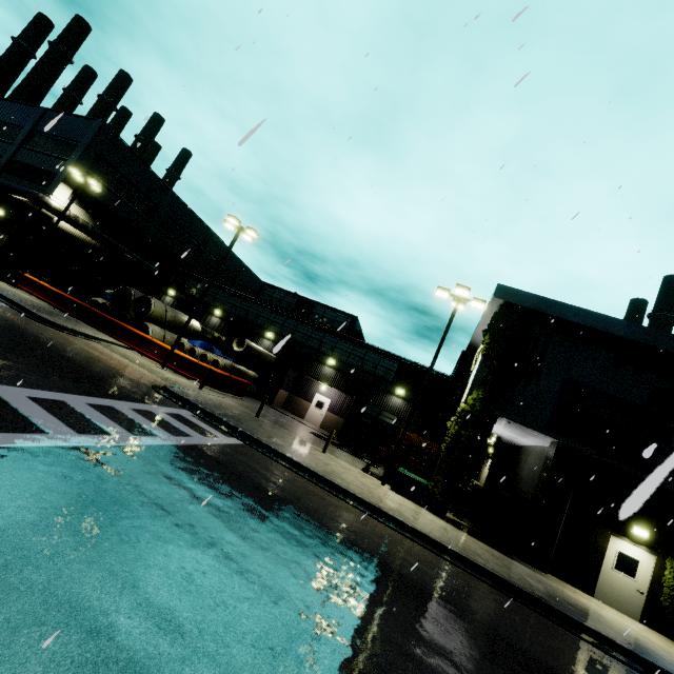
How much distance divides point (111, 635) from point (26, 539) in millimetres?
1537

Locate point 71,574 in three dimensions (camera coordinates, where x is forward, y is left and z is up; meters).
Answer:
(3.50, 2.76, -2.47)

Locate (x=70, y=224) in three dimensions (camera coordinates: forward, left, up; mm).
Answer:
(27516, 21798, 9158)

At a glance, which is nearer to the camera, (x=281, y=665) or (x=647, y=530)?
(x=281, y=665)

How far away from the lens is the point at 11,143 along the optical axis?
30406mm

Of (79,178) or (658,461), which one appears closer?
(658,461)

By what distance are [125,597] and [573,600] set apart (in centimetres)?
1364

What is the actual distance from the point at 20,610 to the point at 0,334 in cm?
1221

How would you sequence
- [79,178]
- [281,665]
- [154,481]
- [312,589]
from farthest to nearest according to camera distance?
[79,178], [154,481], [312,589], [281,665]

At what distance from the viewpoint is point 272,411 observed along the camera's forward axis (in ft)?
81.4

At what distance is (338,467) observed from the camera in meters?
14.6

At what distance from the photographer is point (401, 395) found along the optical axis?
2533 cm

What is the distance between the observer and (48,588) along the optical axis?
10.6 feet

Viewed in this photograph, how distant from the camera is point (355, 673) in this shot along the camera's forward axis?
3.98 metres

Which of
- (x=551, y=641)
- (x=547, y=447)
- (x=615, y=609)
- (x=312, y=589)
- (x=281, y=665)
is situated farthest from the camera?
(x=547, y=447)

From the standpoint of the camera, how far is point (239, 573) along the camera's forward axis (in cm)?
480

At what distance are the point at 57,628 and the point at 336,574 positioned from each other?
433 cm

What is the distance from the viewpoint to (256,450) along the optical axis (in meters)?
12.0

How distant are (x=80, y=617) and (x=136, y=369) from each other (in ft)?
51.0

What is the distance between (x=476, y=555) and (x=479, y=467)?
4.54 metres

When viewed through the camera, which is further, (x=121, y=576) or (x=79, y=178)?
(x=79, y=178)

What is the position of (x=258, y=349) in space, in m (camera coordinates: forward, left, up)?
(25.38, 5.91, -0.91)

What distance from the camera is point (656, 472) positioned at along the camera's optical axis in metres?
0.60
